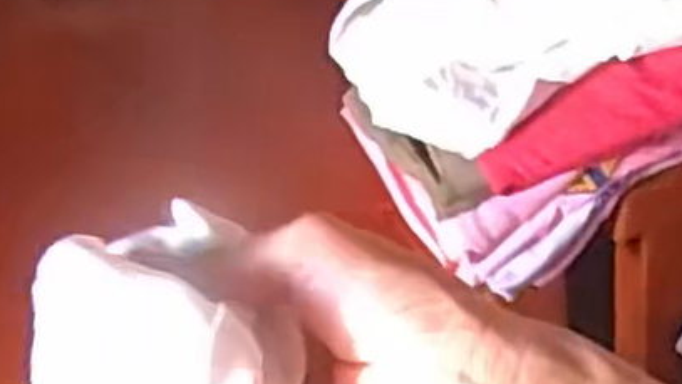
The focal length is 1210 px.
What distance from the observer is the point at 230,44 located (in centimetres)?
124.9

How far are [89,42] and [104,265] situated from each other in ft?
2.848

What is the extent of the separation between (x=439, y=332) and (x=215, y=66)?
920 mm

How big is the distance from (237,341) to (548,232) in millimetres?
406

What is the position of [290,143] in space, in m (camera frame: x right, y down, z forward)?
(-0.051, -0.051, 1.269)

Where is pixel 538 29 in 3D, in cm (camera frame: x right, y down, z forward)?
(11.4, -9.4, 69.1)

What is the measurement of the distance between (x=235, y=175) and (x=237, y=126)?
5.0 centimetres

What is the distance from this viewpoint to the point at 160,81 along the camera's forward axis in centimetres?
123.5

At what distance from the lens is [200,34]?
1.239 meters

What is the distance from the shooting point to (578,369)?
0.353 m

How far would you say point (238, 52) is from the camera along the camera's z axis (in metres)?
1.252

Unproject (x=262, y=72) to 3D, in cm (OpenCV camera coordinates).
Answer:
(-8.0, -12.2, 125.8)

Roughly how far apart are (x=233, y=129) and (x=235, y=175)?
4.6 centimetres

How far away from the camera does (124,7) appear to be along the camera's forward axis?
1220 mm

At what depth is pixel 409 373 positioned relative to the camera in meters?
0.361

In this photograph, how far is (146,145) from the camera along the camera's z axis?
1.236 metres

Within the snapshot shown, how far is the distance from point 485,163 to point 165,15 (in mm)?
633

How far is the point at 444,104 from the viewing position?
67.5cm
